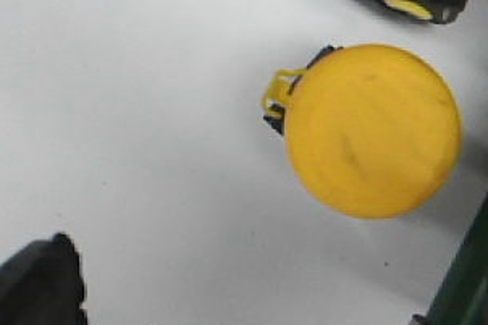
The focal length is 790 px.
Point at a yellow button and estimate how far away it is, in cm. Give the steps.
Position in the image: (372, 120)
Opposite edges: (310, 69), (434, 192)
Size in pixels = sqrt((434 - 310)**2 + (192 - 69)**2) = 175 px
True size ~ 3.8 cm
Distance from the camera = focal length * true size / size in pixels = 790 * 3.8 / 175 = 17.2 cm
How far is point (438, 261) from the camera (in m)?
0.247
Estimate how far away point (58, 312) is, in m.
0.113
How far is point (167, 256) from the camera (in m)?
0.244
